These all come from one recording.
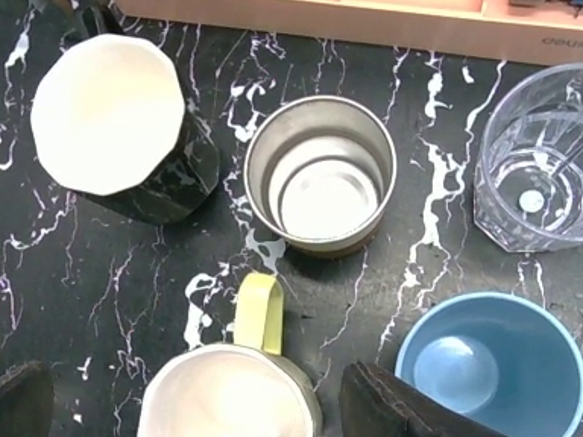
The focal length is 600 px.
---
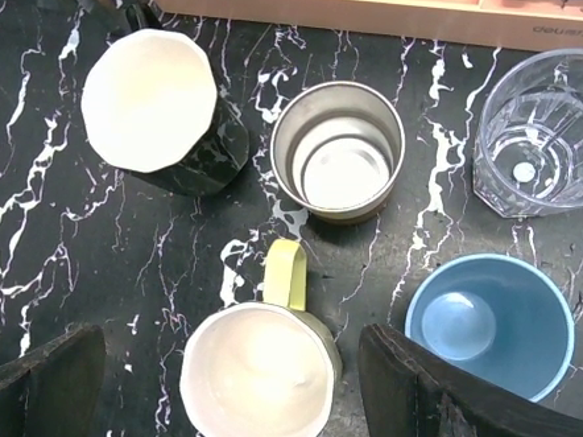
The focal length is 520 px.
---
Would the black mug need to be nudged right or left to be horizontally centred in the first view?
right

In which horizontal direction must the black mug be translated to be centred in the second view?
right

